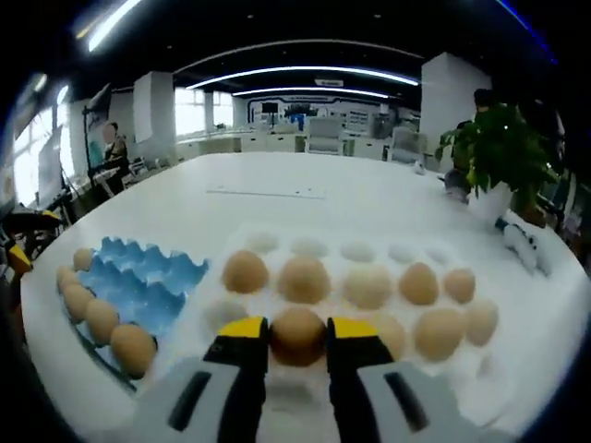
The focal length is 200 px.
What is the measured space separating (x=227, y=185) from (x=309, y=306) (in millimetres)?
438

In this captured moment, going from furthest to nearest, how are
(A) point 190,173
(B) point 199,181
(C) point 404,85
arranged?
(C) point 404,85 > (A) point 190,173 > (B) point 199,181

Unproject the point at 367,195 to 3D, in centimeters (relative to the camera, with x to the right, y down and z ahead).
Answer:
(16.7, -7.9, 44.0)

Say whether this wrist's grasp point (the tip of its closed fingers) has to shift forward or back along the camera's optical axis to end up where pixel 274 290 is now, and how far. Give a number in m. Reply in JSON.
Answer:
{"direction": "forward", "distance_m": 0.023}

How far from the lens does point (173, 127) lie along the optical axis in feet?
10.753

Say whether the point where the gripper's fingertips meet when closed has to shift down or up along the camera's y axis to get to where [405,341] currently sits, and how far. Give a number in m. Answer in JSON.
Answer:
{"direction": "down", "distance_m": 0.024}

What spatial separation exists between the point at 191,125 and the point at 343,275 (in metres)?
6.141

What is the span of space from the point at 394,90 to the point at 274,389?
722.7 centimetres

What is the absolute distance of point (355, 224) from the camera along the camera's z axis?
0.314 metres

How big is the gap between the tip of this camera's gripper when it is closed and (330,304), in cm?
1.8

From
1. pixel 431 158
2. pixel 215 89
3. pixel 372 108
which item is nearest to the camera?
pixel 431 158

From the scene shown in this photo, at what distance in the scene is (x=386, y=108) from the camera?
523.9cm

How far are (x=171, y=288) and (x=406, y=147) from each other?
2.856 meters

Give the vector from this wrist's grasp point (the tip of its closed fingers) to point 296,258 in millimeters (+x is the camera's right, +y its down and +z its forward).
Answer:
(-12, -30, 29)

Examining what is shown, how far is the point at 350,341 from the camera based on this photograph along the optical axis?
7.5 centimetres

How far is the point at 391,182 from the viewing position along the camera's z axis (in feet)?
1.837

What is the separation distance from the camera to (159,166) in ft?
5.929

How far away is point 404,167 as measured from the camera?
813 millimetres

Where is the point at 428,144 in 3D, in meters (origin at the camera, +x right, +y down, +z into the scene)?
(2.107, -1.354, 2.391)

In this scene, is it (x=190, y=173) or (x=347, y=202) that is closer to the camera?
(x=347, y=202)

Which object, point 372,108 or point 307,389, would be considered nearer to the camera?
point 307,389

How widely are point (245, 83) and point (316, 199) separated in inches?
270.62

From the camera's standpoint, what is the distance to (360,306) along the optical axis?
0.443ft

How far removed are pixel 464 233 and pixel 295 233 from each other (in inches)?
14.07

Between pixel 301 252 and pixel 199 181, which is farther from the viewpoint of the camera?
pixel 199 181

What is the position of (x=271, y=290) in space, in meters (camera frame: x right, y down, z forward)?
(-0.022, 0.050, 0.150)

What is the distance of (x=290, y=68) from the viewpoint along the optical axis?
3.683m
